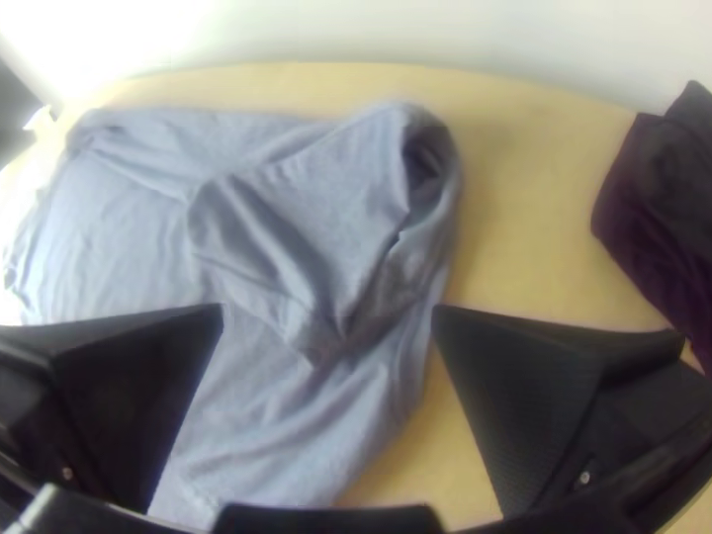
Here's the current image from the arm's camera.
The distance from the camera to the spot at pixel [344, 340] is 21 centimetres.
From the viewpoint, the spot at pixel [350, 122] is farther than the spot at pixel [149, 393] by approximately 18 centimetres.
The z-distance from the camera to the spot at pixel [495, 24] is 32 centimetres.
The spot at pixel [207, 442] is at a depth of 21 centimetres.
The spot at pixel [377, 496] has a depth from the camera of 18 centimetres.
